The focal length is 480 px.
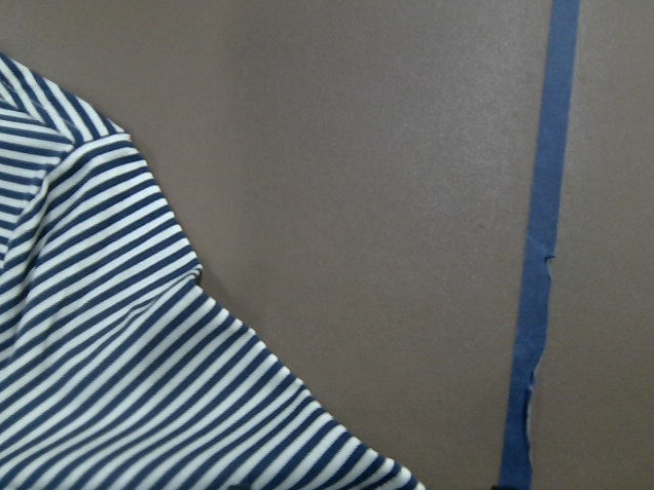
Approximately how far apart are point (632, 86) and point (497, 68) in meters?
0.049

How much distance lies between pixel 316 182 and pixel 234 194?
0.032 meters

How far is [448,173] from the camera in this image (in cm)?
17.4

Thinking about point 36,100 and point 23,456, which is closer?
point 23,456

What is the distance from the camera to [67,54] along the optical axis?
20.4cm

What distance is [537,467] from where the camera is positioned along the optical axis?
15.2 centimetres

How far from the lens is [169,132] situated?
0.628ft

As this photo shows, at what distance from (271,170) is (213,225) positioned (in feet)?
0.101

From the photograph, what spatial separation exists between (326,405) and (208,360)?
0.148 feet

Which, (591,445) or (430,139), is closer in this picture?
(591,445)

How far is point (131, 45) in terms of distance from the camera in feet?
0.660

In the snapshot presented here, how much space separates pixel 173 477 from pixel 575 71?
0.663ft

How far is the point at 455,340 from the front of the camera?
0.534ft

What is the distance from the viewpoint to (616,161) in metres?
0.168

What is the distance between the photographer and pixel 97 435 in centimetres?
16.8

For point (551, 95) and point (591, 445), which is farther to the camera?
point (551, 95)

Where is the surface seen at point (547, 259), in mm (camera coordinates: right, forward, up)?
(76, 164, -5)

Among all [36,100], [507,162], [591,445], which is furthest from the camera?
[36,100]

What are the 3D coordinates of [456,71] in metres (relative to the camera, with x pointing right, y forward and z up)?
(0.049, 0.182, 0.067)

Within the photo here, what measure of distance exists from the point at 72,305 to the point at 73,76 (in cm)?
9.8

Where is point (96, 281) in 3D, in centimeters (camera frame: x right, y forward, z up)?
(-8.7, 18.0, -1.4)

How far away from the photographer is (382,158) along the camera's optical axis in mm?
178

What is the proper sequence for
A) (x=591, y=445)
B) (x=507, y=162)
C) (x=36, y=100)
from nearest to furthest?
1. (x=591, y=445)
2. (x=507, y=162)
3. (x=36, y=100)
